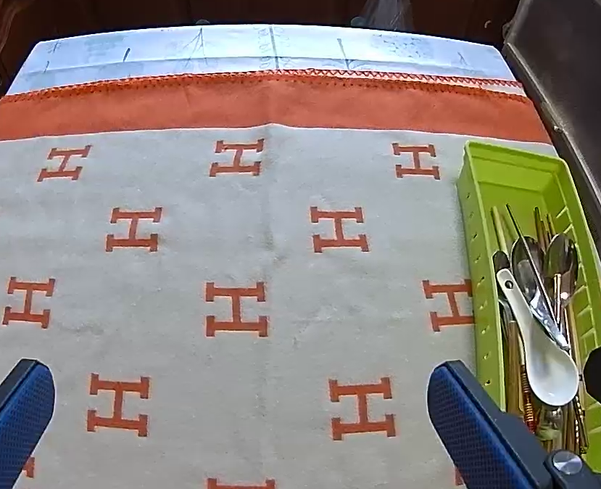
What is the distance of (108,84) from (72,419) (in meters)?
0.36

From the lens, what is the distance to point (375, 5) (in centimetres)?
90.2

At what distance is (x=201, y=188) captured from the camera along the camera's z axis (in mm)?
388

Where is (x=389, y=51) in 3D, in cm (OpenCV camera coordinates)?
(12.0, -24.4, 52.7)

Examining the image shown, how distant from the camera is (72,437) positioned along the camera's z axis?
268 mm

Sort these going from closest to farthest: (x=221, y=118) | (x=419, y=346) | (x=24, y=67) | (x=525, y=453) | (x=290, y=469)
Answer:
(x=525, y=453) < (x=290, y=469) < (x=419, y=346) < (x=221, y=118) < (x=24, y=67)

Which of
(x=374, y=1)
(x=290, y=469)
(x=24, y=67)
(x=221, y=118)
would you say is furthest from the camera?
(x=374, y=1)

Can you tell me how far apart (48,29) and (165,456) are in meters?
0.88

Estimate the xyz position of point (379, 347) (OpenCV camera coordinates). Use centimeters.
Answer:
(6.0, 7.6, 32.6)

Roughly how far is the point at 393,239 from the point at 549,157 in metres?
0.18

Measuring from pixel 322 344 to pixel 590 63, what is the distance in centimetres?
80.0

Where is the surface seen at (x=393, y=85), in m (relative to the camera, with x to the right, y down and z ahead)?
(0.110, -0.180, 0.482)

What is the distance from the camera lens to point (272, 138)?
422 mm

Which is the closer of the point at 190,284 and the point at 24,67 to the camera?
the point at 190,284

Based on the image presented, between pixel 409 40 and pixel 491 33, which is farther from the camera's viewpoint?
pixel 491 33

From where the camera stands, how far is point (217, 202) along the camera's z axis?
0.38 meters

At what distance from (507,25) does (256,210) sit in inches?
39.11

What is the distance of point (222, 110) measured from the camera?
43.9 centimetres

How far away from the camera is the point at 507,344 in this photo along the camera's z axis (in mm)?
330

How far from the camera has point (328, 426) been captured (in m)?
0.29

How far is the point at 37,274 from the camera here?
330mm

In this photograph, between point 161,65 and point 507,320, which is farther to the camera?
point 161,65

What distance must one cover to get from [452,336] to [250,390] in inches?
6.34
